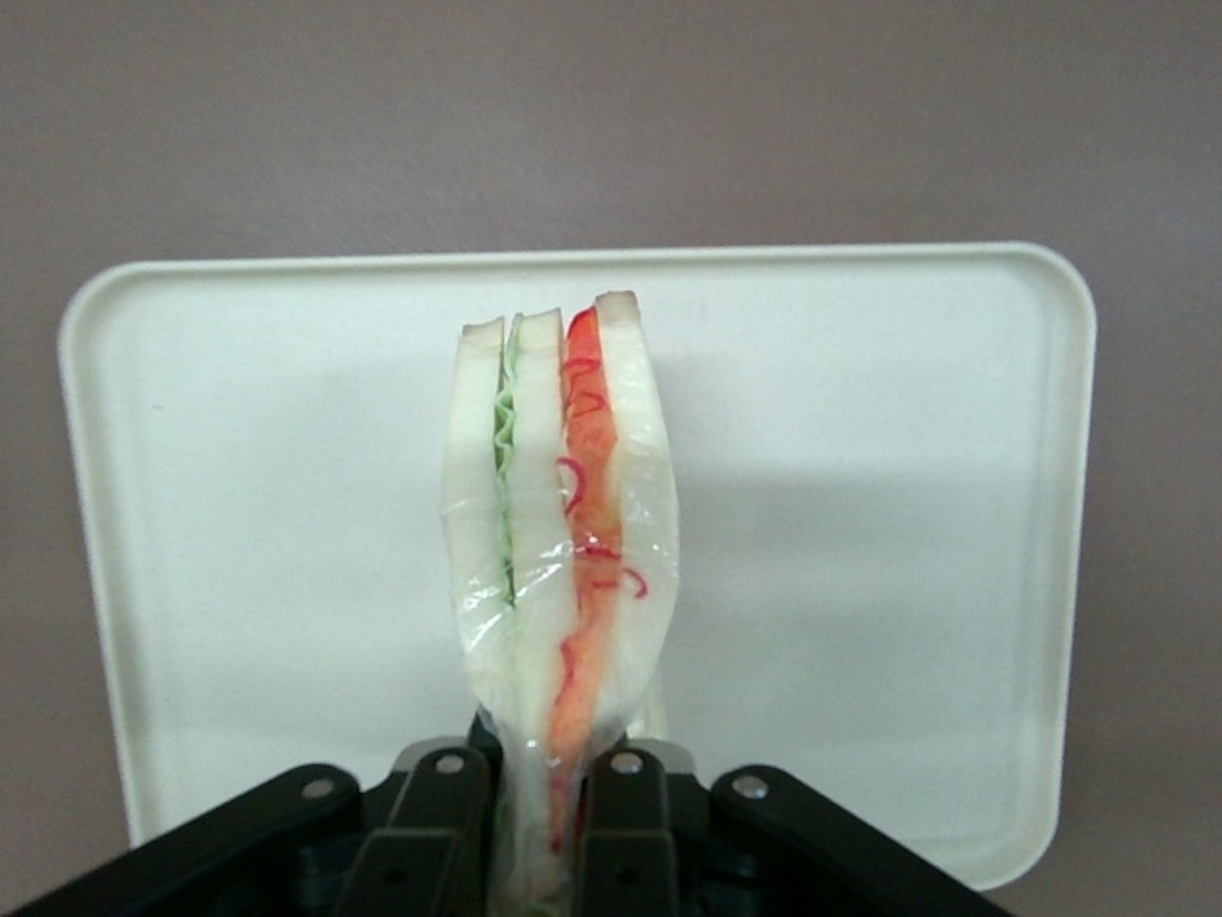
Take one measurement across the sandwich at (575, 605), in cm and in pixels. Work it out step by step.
Physical span: about 4.3 cm
Edge pixels: (458, 618), (676, 594)
Span in the image = sqrt((676 - 458)^2 + (618 - 594)^2) = 219 px
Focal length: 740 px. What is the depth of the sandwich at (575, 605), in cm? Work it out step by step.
Depth = focal length * physical span / span in the image = 740 * 4.3 / 219 = 14.5 cm
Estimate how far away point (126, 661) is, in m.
0.296
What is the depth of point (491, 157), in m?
0.275
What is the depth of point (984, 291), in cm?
28.9
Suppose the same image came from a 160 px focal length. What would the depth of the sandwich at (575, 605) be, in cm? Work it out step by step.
Depth = focal length * physical span / span in the image = 160 * 4.3 / 219 = 3.1 cm
